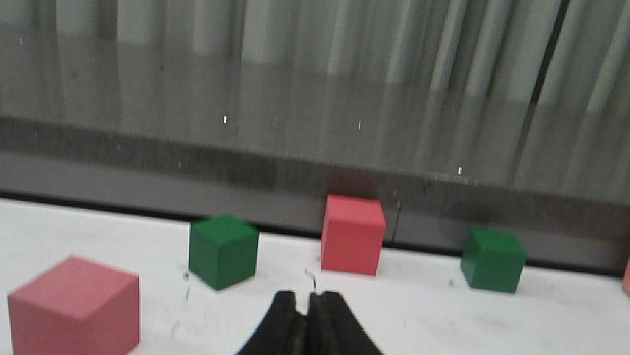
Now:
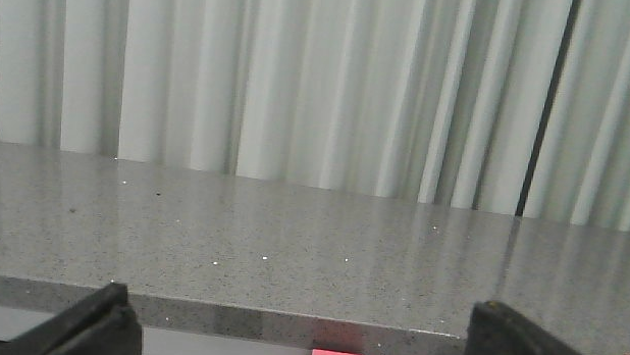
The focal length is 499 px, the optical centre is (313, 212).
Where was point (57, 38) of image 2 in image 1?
out of view
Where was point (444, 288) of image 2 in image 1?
[461, 149]
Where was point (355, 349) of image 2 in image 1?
[370, 197]
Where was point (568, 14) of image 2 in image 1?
out of view
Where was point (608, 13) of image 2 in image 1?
out of view
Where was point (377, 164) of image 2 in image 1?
[389, 48]
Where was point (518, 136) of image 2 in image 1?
[539, 15]
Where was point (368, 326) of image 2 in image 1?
[385, 174]
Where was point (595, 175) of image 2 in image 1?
[617, 60]
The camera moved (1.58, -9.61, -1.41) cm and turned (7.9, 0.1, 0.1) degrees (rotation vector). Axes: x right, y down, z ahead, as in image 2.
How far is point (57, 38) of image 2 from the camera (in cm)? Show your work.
Match in image 1: out of view, so can't triangulate
Estimated depth ≈ 111.2 cm
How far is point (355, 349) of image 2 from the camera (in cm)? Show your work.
Match in image 1: (370, 197)
Lens distortion: small
Corrected for the turn = (370, 197) rotated by (-7.9, -0.1, -0.1) degrees = (369, 266)
Shift in y = 266 − 349 = -83 px
Pixels from centre = 266 − 212 = 54 px
Depth = (focal length × move down − pixels from centre × move ahead) ÷ shift = (499 × (-9.61) − 54 × (-1.41)) ÷ (-83) = (-4795.39 − (-76.14)) ÷ (-83) = -4719.25 ÷ (-83) = 56.9 cm
